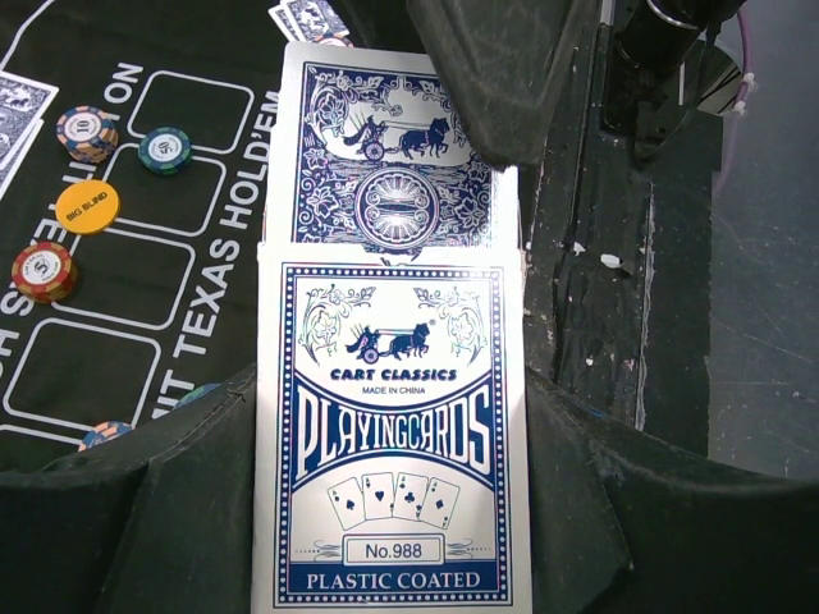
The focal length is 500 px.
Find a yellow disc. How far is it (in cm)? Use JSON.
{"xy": [87, 206], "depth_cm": 39.3}
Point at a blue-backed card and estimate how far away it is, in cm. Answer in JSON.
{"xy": [385, 166], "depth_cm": 13.2}
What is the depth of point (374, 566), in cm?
11.1
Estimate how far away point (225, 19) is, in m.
0.465
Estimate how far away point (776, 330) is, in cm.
40.8
